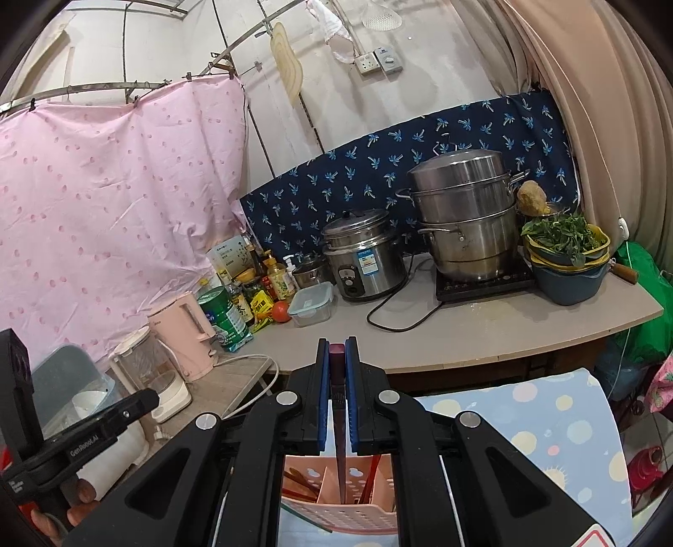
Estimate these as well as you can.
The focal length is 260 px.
Q1. How far from the camera would you say point x=238, y=465 is? Use mm. No need to be exact. Spell it out.
A1. forty-seven millimetres

Q2. At what distance from the camera does point x=262, y=264 appear? Use mm. No need to be exact. Spell it out.
A2. one thousand one hundred thirty millimetres

Q3. Tell me how far into the scene point x=426, y=300 sits, measured from the camera. Use mm. No need to be exact. Spell it out.
A3. seven hundred twenty-six millimetres

Q4. hey which is further back, point x=543, y=267 or point x=435, y=100
A4. point x=435, y=100

Q5. Along the viewing direction, how far away is point x=216, y=101? Use mm. No need to be exact. Spell it out.
A5. nine hundred seven millimetres

Q6. If you measured straight from point x=262, y=264 to point x=435, y=100 with a ruler, what would you get? Use mm. No need to be exact. Spell it out.
A6. one thousand thirty-three millimetres

Q7. From the camera, how far is point x=218, y=267? Use mm. No need to be exact. Spell it out.
A7. one thousand seventy-two millimetres

